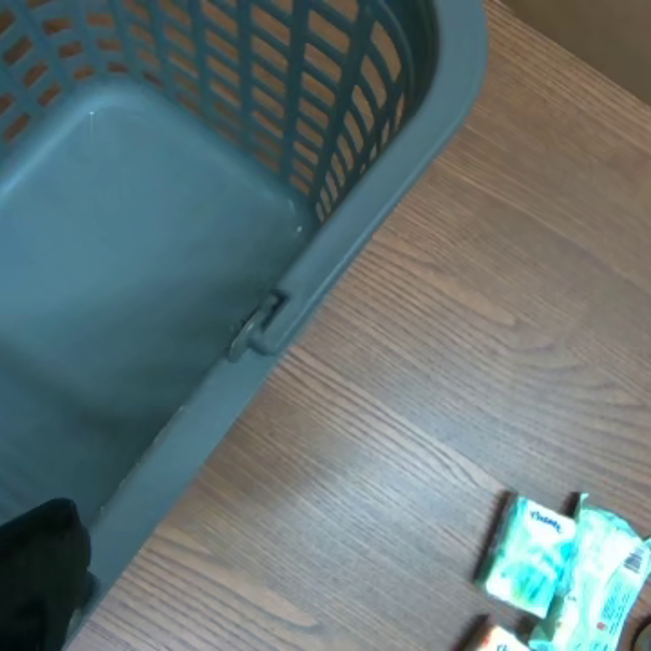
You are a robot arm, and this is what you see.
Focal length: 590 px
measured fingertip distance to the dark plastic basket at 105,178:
42.6 cm
